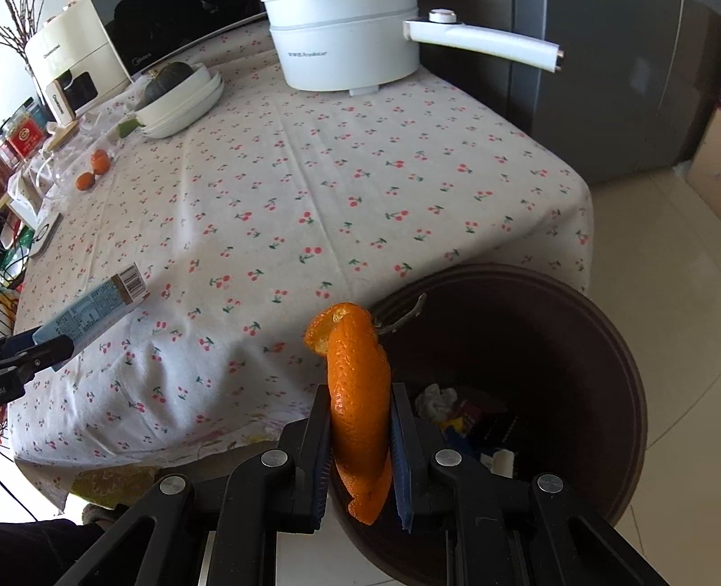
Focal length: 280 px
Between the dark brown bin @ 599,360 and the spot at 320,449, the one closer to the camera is the spot at 320,449.
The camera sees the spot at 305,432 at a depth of 88 mm.
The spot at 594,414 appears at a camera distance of 217 mm.
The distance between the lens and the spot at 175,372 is 229 mm.
